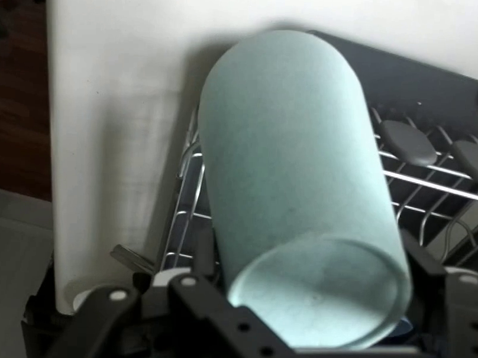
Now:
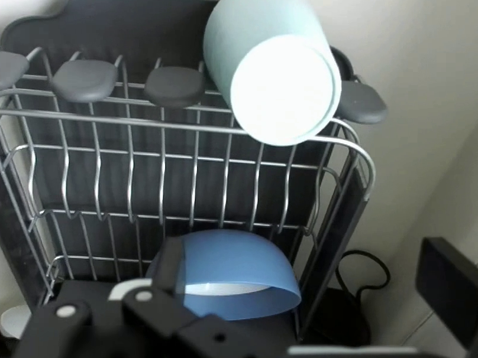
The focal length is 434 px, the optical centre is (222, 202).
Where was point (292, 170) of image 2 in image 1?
[430, 216]
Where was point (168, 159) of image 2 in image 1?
hidden
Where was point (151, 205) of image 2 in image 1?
hidden
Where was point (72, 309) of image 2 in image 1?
on the gripper
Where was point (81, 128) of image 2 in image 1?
hidden
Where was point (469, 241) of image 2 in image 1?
out of view
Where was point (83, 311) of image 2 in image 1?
on the gripper
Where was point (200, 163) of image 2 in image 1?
hidden
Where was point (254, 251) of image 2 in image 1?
hidden
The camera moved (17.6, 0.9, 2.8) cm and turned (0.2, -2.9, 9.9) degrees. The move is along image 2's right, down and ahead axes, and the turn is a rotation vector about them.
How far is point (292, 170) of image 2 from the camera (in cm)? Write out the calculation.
Match in image 1: (430, 216)
Lens distortion: small
With the camera's turn undone = (430, 216) rotated by (-0.2, 2.9, -9.9) degrees = (457, 179)
Shift in x = 457 - 292 = 165 px
Pixels from centre = 457 - 222 = 235 px
Depth = (focal length * move right - pixels from centre * move ahead) / shift = (434 * 17.6 - 235 * 2.8) / 165 = (7638.4 - 658) / 165 = 6980.4 / 165 = 42.3 cm
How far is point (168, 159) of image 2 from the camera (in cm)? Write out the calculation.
Match in image 1: hidden, so can't triangulate
Estimated depth ~ 42.8 cm
